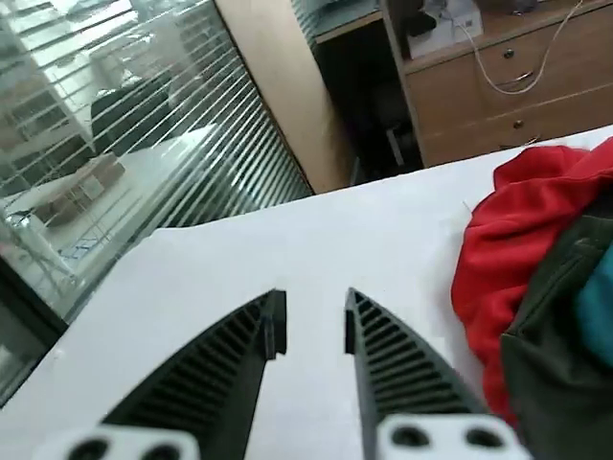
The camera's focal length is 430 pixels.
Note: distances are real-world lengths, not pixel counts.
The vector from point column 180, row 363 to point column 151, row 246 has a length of 54.9 cm.
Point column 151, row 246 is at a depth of 61.0 cm.
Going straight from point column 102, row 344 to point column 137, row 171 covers 45.7 cm.
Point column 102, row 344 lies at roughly 46.5 cm from the camera.
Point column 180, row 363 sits 9.5 cm from the camera.
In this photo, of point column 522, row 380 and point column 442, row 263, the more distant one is point column 442, row 263.
